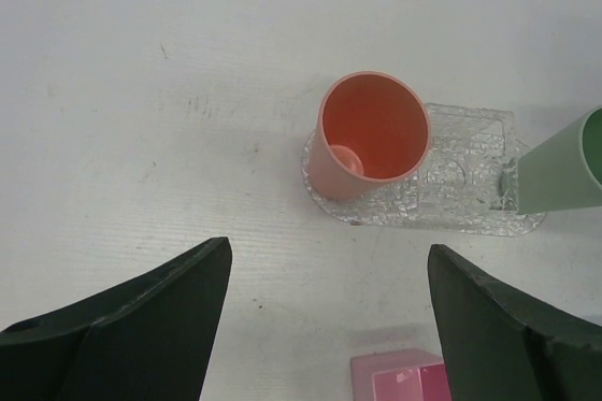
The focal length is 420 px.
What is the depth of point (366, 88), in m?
0.34
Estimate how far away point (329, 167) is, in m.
0.32
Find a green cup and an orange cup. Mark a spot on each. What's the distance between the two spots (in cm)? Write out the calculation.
Green cup: pixel (582, 168), depth ≈ 34.5 cm
Orange cup: pixel (371, 141), depth ≈ 40.8 cm
Difference across the image ≈ 17.2 cm
Depth difference = 40.8 - 34.5 = 6.3 cm
Distance = √(difference across the image² + depth difference²) = √(17.2² + 6.3²) = 18.3 cm
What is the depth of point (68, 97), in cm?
38.8
